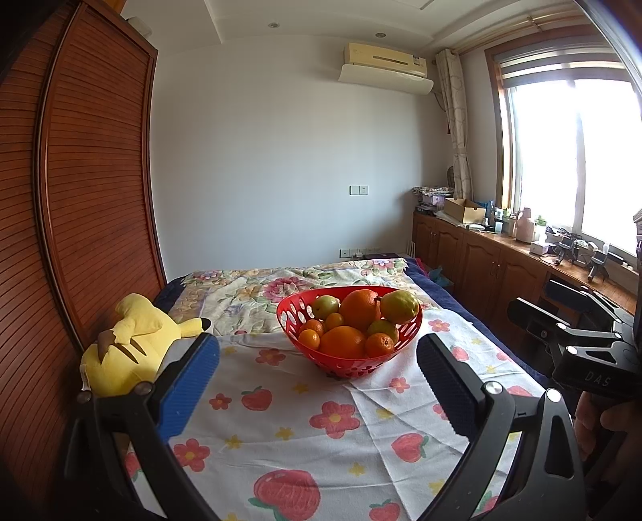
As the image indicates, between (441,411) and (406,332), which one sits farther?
(406,332)

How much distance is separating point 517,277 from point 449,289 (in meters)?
0.663

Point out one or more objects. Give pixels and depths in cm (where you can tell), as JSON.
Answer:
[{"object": "red perforated basket", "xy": [293, 320], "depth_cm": 44.6}, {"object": "wooden wardrobe", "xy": [80, 200]}, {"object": "yellow plush toy", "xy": [128, 340], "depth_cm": 49.4}, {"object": "floral bedspread", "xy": [281, 285], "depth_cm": 132.5}]

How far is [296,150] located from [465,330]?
6.324ft

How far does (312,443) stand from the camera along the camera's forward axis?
26.2 centimetres

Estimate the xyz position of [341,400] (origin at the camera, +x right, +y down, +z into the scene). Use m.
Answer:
(0.034, 0.206, 0.335)

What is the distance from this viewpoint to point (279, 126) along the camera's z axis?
1.840 metres

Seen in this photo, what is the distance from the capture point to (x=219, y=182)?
1933 millimetres

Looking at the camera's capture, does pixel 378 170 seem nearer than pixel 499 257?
No

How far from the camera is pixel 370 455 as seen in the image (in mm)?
240

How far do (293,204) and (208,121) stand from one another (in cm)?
109.0

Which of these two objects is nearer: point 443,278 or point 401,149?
point 443,278

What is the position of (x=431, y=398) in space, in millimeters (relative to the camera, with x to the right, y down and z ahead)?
(177, 210, 319)

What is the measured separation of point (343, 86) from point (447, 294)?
6.276 feet

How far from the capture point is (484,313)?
4.677ft

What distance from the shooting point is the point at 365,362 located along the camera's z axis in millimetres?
309

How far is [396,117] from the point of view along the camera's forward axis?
1939mm

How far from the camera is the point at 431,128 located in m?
2.007
